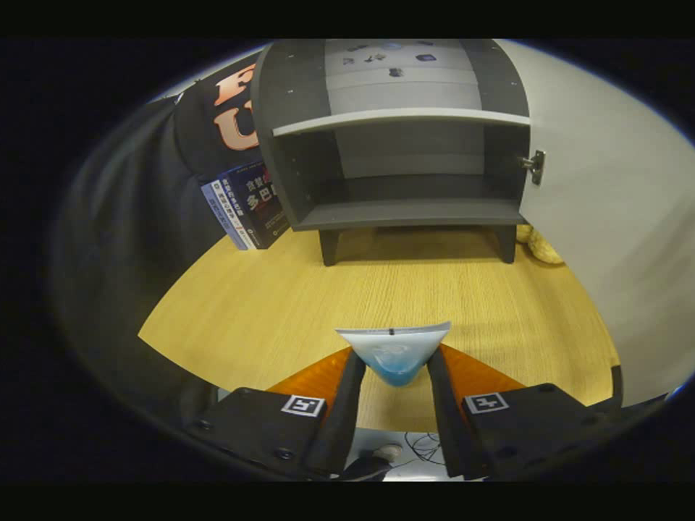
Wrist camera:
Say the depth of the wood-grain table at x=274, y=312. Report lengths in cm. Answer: approx. 38.0 cm
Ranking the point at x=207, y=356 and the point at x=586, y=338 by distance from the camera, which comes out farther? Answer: the point at x=207, y=356
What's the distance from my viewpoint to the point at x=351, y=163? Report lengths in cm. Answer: approx. 54.1 cm
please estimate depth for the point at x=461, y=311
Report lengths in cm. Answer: approx. 29.1 cm
